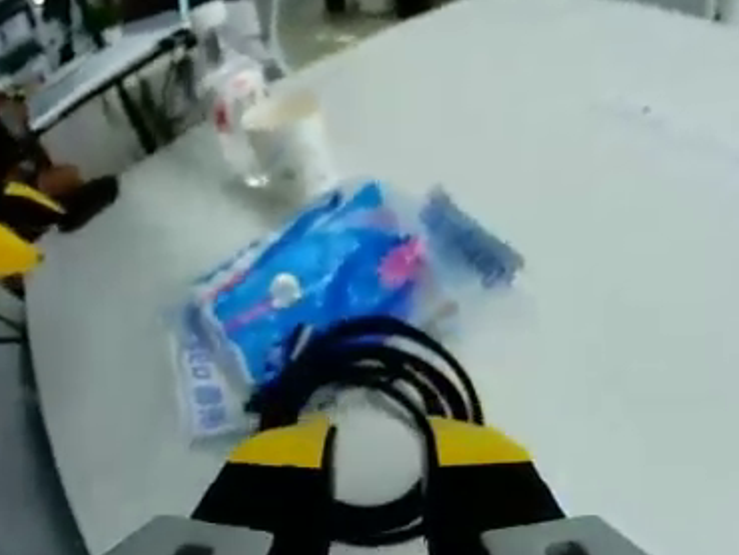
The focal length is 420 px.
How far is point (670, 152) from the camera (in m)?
0.31
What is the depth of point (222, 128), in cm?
35.4
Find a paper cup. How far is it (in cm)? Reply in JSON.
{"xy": [286, 128], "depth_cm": 29.8}
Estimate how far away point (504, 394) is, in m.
0.20
